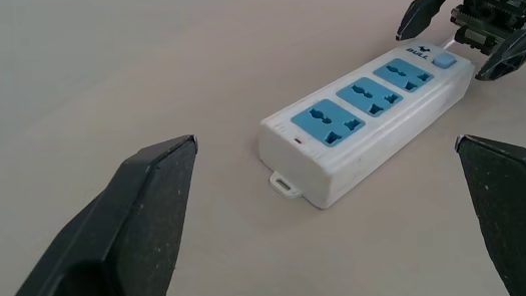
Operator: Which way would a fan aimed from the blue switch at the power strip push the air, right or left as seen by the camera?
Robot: left
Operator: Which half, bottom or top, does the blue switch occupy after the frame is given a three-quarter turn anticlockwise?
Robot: bottom
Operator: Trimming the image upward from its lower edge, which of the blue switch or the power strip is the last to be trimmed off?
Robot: the blue switch
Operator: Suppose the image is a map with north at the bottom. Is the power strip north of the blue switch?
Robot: yes
